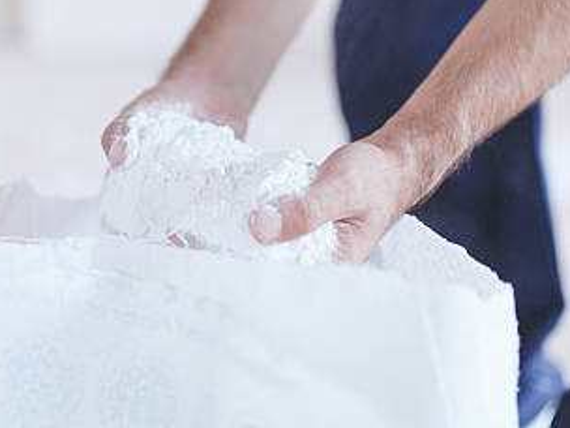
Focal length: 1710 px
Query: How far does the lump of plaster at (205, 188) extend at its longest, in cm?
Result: 17 centimetres.
